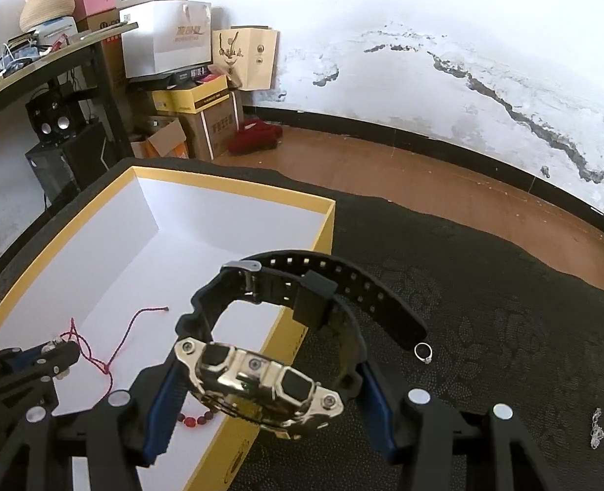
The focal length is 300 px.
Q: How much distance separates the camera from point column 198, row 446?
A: 0.20 m.
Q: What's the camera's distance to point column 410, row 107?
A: 1.29 m.
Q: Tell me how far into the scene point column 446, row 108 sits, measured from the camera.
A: 1.21 m.
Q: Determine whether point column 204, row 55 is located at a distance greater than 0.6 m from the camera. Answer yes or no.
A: Yes.
